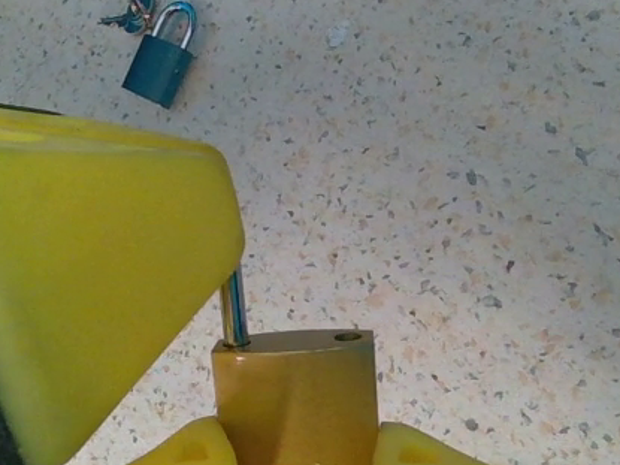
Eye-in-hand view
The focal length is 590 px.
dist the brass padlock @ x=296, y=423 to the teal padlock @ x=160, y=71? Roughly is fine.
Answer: I get 0.19 m.
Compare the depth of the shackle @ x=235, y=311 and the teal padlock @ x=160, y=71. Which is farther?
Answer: It's the teal padlock.
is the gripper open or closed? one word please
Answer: open
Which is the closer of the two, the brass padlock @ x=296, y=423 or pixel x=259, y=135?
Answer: Closer: the brass padlock @ x=296, y=423
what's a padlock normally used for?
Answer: it's used to lock things like gates, lockers or boxes so others can't open them.
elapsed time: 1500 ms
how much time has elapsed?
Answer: 1500 ms have elapsed.
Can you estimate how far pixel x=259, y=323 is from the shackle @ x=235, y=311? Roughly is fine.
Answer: I'd say 0.12 m.
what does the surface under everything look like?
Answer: pale, speckled, terrazzo-like surface
